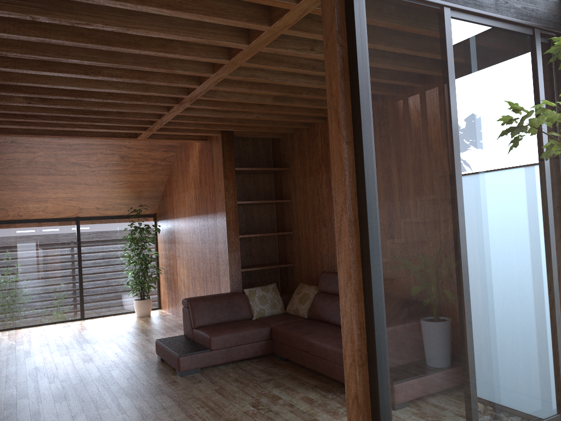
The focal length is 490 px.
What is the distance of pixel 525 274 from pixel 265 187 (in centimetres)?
478

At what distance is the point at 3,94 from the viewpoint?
3.45 m

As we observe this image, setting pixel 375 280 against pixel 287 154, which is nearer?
pixel 375 280

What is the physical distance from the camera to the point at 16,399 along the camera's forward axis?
385cm

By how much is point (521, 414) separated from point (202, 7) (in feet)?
7.10

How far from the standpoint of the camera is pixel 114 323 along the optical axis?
271 inches

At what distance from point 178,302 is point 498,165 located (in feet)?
20.1

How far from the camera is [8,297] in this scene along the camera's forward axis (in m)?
6.89

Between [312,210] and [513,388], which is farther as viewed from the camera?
[312,210]

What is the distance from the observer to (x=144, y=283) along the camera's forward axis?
7.29 metres

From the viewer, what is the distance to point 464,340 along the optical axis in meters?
1.64

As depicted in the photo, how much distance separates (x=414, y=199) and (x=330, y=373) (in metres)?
2.35

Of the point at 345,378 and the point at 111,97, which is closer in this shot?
the point at 345,378

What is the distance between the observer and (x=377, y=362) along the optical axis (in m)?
2.01

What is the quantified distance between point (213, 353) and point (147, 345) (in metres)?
1.47

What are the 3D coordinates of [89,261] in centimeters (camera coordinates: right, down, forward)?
(-305, 74, 744)

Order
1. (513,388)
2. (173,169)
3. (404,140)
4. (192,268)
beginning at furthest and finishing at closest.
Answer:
(173,169), (192,268), (404,140), (513,388)

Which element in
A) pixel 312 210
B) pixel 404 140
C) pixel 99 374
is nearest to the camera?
pixel 404 140

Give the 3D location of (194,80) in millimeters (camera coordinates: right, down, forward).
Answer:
(-682, -957, 3514)

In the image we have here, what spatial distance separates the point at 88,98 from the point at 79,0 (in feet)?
5.38

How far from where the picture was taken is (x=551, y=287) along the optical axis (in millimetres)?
1366

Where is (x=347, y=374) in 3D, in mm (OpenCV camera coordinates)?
(255, 692, 2091)

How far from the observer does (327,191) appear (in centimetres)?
510
